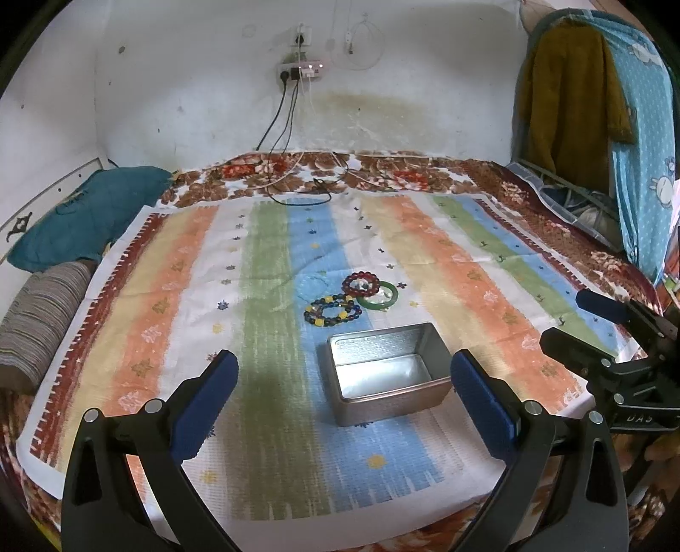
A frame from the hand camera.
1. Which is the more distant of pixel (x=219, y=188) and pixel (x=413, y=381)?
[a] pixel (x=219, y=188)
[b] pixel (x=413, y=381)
[a] pixel (x=219, y=188)
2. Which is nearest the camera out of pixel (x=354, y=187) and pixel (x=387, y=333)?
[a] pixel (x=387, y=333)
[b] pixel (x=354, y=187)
[a] pixel (x=387, y=333)
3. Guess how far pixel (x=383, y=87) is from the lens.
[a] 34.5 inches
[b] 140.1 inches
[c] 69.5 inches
[a] 34.5 inches
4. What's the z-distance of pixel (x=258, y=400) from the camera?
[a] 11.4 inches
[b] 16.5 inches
[a] 11.4 inches
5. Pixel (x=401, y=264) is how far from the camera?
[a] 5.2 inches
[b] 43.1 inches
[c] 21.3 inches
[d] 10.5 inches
[c] 21.3 inches
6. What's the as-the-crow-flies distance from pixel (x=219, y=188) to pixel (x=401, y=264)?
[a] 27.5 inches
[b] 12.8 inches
[a] 27.5 inches
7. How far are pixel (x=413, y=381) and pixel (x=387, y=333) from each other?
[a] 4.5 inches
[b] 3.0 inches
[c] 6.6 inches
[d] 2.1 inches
[b] 3.0 inches
